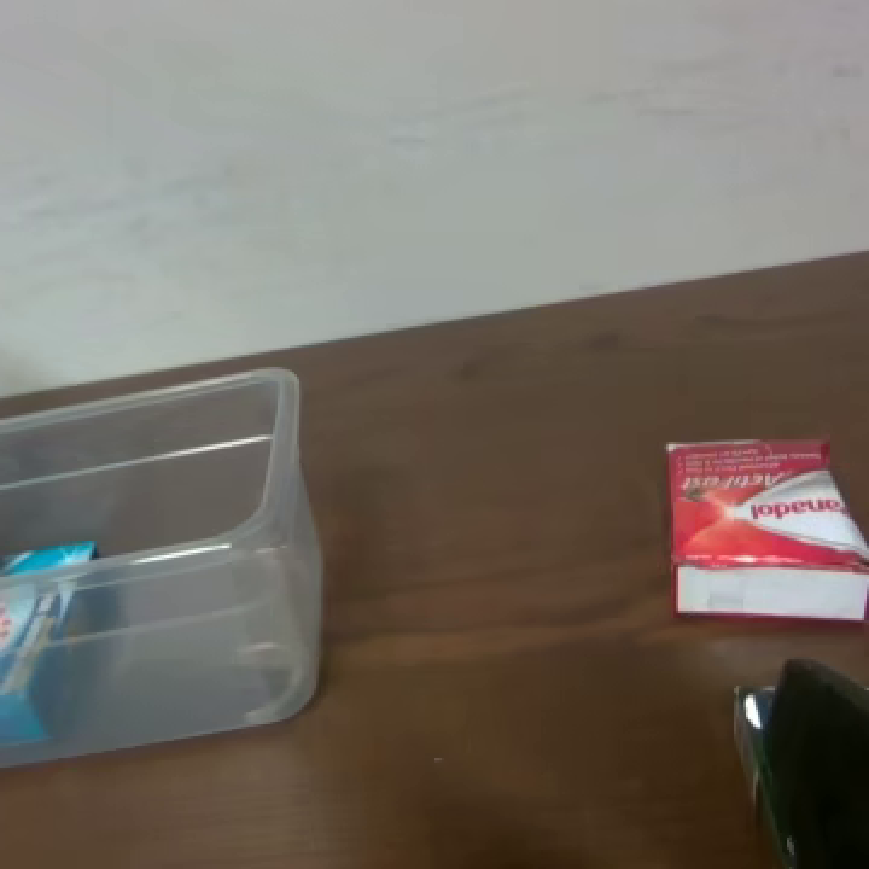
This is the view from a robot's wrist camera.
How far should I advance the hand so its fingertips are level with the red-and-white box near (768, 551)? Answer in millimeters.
178mm
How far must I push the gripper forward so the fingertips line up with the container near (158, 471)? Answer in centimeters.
26.0cm
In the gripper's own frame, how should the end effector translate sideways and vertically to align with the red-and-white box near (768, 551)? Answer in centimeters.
Right by 14.6cm, then down by 9.2cm
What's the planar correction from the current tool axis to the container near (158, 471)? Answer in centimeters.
Left by 10.7cm, then down by 10.2cm
